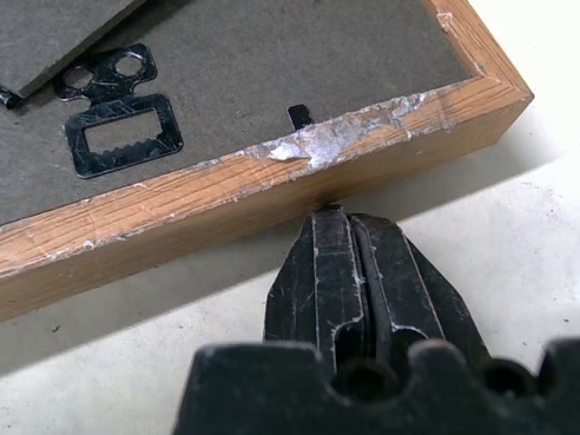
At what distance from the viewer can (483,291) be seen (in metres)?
0.105

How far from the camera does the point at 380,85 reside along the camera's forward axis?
0.109 metres

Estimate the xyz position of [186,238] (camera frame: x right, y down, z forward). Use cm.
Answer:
(-2.2, 0.5, 10.3)

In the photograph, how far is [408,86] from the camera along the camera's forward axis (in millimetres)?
109

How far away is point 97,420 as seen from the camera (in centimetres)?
9.8

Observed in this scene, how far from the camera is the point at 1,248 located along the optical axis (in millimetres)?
93

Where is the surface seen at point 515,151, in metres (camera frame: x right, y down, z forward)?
(0.059, -0.017, 0.117)

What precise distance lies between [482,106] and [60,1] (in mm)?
104

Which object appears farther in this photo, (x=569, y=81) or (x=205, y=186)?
(x=569, y=81)

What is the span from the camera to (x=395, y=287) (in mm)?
71

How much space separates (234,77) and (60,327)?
0.223 ft

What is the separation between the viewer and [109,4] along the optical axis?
114mm

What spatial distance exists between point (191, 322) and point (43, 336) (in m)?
0.031

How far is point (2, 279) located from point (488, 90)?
11.2cm

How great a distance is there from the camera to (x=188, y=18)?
0.117m

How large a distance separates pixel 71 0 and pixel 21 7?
0.012 m

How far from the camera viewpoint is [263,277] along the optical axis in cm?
10.9

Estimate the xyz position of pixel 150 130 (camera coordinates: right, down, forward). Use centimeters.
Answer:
(-3.1, -1.9, 10.3)

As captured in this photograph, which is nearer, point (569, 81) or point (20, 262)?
point (20, 262)
